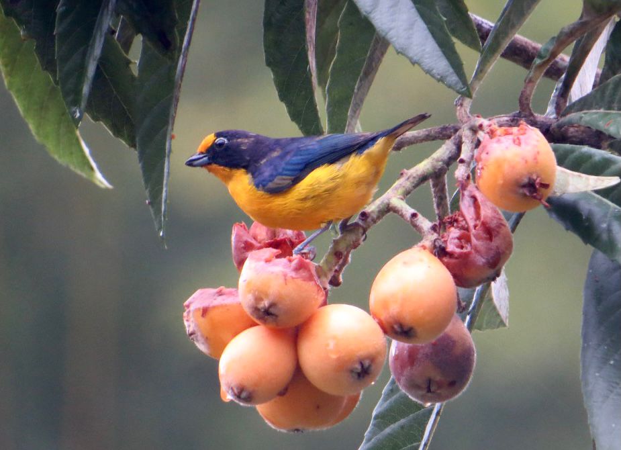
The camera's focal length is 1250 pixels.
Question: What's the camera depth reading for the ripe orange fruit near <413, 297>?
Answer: Approximately 516 mm

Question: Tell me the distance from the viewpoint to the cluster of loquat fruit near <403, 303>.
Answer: Approximately 518 mm

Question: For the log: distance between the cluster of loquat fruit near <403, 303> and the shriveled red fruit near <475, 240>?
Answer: Approximately 43 mm

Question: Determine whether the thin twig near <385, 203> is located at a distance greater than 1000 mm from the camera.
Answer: No

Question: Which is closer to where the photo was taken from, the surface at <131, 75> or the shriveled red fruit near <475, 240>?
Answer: The shriveled red fruit near <475, 240>

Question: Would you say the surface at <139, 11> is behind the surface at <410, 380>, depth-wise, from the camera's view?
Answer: Yes

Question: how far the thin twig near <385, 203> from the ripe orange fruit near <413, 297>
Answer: Approximately 65 mm

